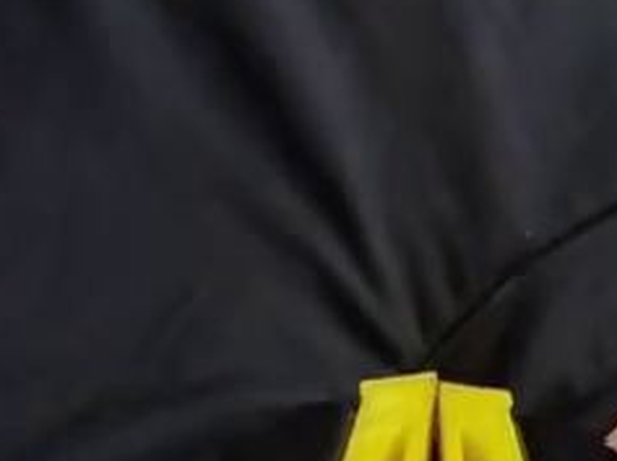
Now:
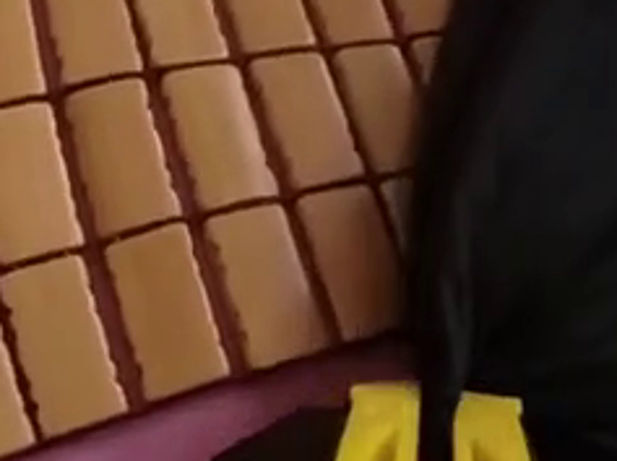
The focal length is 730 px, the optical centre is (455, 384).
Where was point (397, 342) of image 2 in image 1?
out of view
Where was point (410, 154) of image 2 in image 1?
out of view
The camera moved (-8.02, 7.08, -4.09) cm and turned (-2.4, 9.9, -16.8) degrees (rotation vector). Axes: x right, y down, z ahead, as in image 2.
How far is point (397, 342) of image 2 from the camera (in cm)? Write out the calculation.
In image 1: out of view, so can't triangulate
Depth ≈ 22.0 cm
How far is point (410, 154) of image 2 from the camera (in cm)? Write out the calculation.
In image 1: out of view, so can't triangulate
Depth ≈ 22.4 cm
